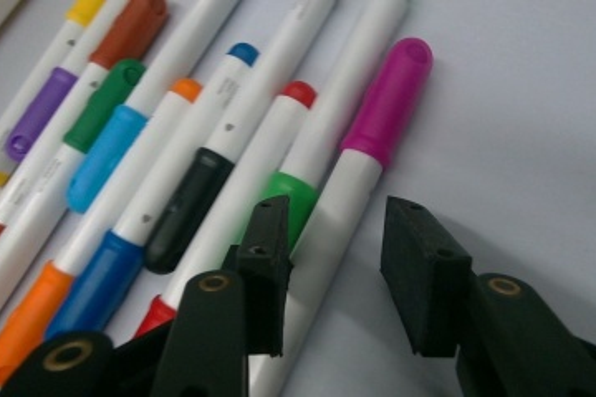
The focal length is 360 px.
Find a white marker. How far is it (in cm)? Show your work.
Pixel: (393, 95)
Edge pixels: (315, 208), (355, 227)
Apparent span = √((355 − 315)² + (227 − 208)²) = 44 px
Actual span ≈ 1.5 cm
Depth = focal length × actual span / apparent span = 360 × 1.5 / 44 = 12.3 cm
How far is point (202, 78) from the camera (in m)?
0.161
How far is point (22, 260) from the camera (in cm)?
15.0
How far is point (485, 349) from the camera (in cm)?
6.0
